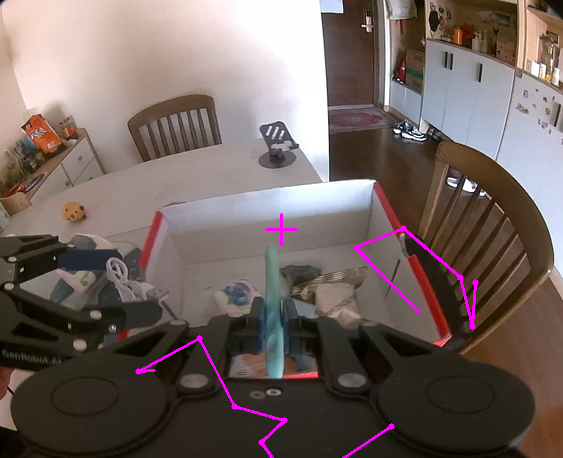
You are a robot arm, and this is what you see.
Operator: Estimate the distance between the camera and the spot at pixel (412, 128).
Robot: 2182 millimetres
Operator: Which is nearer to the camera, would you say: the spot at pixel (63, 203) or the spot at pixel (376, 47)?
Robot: the spot at pixel (63, 203)
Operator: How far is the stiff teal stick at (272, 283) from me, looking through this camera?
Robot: 136 millimetres
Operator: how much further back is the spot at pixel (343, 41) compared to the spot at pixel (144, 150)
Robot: 1091 millimetres
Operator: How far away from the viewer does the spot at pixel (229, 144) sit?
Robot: 678 millimetres
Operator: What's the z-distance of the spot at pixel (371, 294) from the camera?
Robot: 323 millimetres
